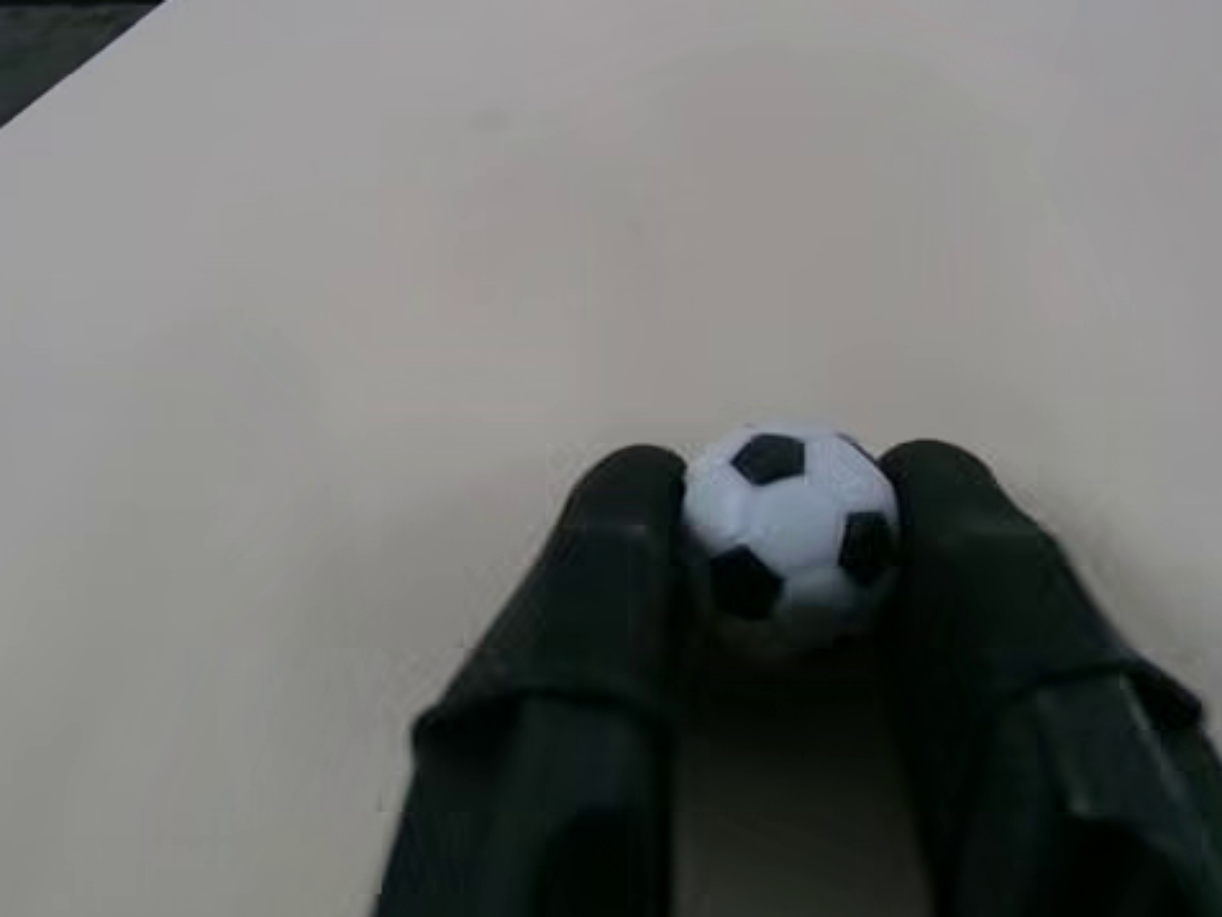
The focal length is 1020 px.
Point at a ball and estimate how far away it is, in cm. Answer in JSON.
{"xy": [792, 508], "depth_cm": 7.8}
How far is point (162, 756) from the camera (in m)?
0.088
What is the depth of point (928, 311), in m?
0.113
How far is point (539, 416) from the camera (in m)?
0.107
